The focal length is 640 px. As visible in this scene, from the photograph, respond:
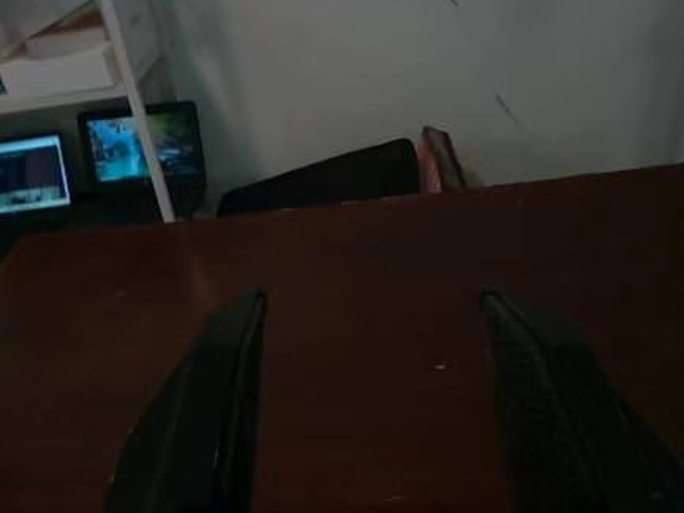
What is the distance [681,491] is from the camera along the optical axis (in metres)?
0.070

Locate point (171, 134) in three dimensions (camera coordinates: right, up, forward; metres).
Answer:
(-0.334, 0.238, 1.232)

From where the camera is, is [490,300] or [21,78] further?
[21,78]

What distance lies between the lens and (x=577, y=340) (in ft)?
0.293

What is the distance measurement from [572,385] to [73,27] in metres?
1.116

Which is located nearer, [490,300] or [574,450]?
[574,450]

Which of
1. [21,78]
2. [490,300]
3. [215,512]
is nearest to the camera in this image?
[215,512]

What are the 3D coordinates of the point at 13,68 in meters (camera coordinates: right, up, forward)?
(-0.524, 0.300, 0.983)

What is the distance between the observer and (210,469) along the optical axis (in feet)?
0.228

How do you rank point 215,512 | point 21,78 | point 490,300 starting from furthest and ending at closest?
point 21,78
point 490,300
point 215,512

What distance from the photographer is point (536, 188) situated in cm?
49.3

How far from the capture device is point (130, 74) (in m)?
0.979

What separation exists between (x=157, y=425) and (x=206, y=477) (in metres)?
0.010

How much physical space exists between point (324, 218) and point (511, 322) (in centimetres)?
39.7

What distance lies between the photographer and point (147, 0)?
1.134 m

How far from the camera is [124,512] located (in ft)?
0.216

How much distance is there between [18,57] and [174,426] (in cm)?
110.9

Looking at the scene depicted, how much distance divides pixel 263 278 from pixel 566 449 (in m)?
0.369

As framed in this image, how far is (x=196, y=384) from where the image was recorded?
0.079 m

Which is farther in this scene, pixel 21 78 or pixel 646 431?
pixel 21 78

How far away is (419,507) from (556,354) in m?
0.227

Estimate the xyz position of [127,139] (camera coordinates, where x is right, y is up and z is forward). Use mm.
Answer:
(-432, 235, 1262)

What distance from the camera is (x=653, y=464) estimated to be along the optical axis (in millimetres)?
73
